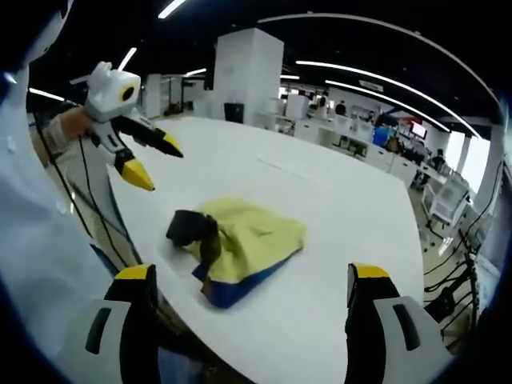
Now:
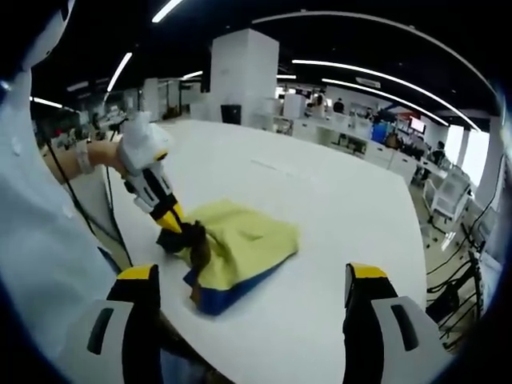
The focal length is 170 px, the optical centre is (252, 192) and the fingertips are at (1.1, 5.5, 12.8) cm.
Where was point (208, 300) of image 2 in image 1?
[219, 293]
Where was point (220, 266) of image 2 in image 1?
[229, 260]
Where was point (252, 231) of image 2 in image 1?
[261, 227]
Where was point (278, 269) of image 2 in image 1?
[284, 264]
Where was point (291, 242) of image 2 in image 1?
[297, 239]
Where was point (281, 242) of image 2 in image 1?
[287, 238]
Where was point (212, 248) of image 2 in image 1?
[222, 242]
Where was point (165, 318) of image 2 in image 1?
[171, 314]
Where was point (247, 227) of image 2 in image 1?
[256, 223]
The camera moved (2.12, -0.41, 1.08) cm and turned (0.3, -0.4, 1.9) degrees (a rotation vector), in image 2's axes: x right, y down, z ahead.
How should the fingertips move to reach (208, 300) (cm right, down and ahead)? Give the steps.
Same point in image 1: (219, 293)
Lens distortion: too large to triangulate
Depth by eye ~ 21.1 cm
Right of the camera ~ -6.5 cm
Down from the camera ~ 16.2 cm
From the fingertips = (right, down, depth) - fingertips = (-6.5, 16.2, 21.1) - (1.1, 5.5, 12.8) = (-7.6, 10.7, 8.3) cm
If I closed now, would that point be between the fingertips? no
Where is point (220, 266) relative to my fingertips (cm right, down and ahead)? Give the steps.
Same point in image 1: (229, 260)
Lens distortion: too large to triangulate
Depth by eye ~ 26.9 cm
Right of the camera ~ -5.5 cm
Down from the camera ~ 12.6 cm
From the fingertips = (right, down, depth) - fingertips = (-5.5, 12.6, 26.9) - (1.1, 5.5, 12.8) = (-6.6, 7.1, 14.1) cm
If I closed now, would that point be between the fingertips? no
